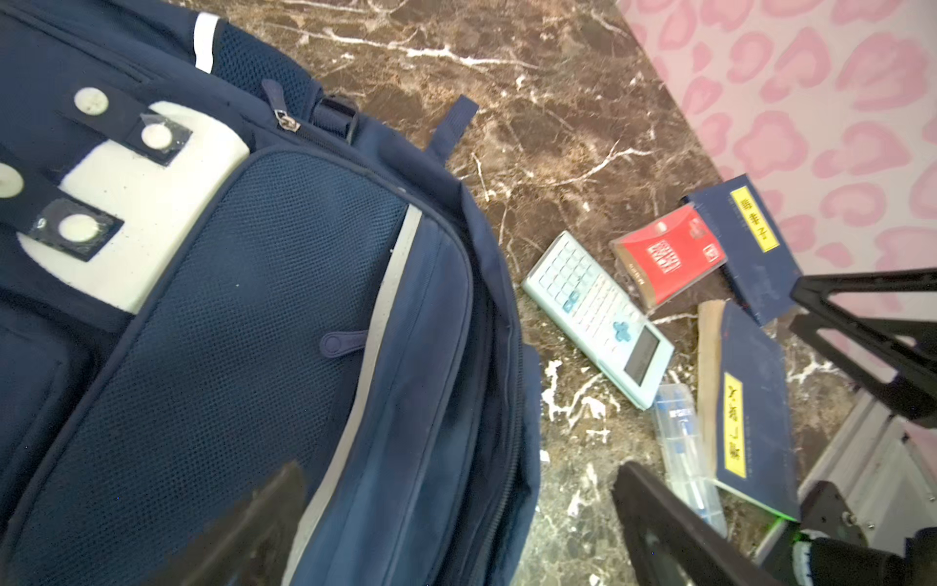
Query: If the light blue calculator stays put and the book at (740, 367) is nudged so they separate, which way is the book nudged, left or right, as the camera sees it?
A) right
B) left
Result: A
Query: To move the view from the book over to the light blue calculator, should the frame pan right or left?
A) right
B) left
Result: B
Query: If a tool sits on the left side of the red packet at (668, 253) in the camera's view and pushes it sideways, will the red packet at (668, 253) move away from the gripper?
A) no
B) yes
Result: B
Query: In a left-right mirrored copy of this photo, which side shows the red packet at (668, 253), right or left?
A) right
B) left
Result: B
